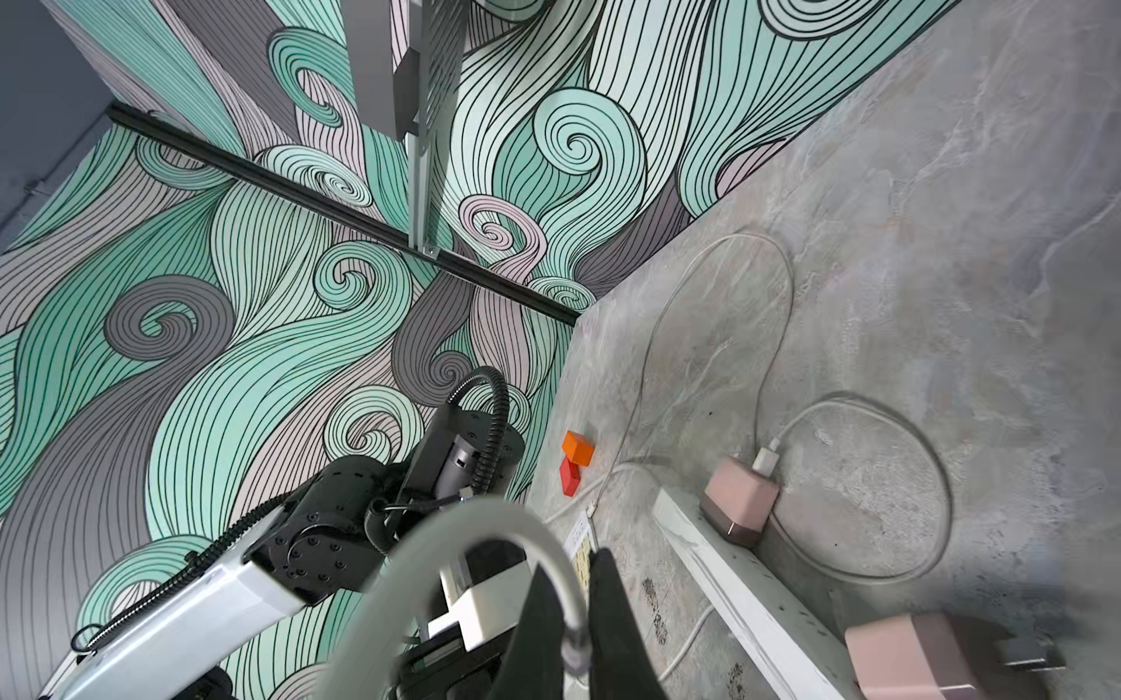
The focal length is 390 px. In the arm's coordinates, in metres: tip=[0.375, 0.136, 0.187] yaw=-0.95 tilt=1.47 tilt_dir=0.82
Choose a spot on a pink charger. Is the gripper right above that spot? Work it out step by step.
Pink charger: pixel (737, 500)
Going straight down, the gripper lands at: (972, 664)
Gap right in the image ≈ -0.081 m
Gap up in the image ≈ 0.103 m
Image right, in the arm's axes = (cos(yaw), sin(yaw)) = (cos(-0.95), sin(-0.95)) = (0.582, -0.813)
Image up, in the arm's axes = (-sin(yaw), cos(yaw)) = (0.813, 0.582)
Move = gap right · image right + gap up · image up = -0.081 · (0.582, -0.813) + 0.103 · (0.813, 0.582) = (0.037, 0.126) m
Target = tip + move = (0.375, 0.136) + (0.037, 0.126) = (0.412, 0.262) m
Distance to move = √(0.037² + 0.126²) = 0.131 m
Lined up (within 0.02 m)? 0.131 ≥ 0.02, so no
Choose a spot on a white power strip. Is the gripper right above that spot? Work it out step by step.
White power strip: pixel (728, 576)
Going straight down, the gripper lands at: (972, 664)
Gap right in the image ≈ -0.092 m
Gap up in the image ≈ 0.059 m
Image right, in the arm's axes = (cos(yaw), sin(yaw)) = (cos(-0.95), sin(-0.95)) = (0.582, -0.813)
Image up, in the arm's axes = (-sin(yaw), cos(yaw)) = (0.813, 0.582)
Move = gap right · image right + gap up · image up = -0.092 · (0.582, -0.813) + 0.059 · (0.813, 0.582) = (-0.006, 0.109) m
Target = tip + move = (0.375, 0.136) + (-0.006, 0.109) = (0.369, 0.245) m
Distance to move = √((-0.006)² + 0.109²) = 0.109 m
Lined up (within 0.02 m)? 0.109 ≥ 0.02, so no
